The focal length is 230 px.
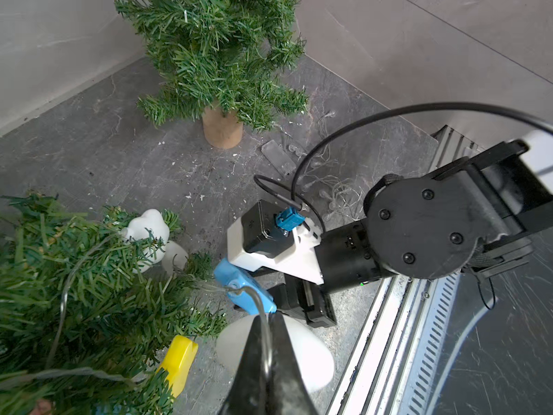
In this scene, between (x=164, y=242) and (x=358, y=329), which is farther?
(x=358, y=329)

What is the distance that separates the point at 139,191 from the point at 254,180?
0.213m

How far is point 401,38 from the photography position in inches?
22.20

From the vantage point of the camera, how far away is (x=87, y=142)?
430 mm

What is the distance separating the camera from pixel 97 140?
43.4 centimetres

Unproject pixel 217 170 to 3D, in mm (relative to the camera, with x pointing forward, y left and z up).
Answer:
(459, 118, 70)

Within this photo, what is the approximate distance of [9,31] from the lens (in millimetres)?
361

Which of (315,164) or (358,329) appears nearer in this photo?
(358,329)

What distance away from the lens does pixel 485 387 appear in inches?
15.72

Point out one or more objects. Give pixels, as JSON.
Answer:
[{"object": "string light", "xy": [243, 291]}]

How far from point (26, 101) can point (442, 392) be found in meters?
0.891

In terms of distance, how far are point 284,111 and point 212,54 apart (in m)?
0.157

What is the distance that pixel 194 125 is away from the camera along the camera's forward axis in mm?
490

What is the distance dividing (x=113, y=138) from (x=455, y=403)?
730 mm

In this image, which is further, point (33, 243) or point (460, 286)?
point (460, 286)

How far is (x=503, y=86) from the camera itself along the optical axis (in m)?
0.522

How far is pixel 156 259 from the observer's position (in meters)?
0.190

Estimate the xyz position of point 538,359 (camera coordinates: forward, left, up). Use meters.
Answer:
(0.435, -0.459, -0.249)
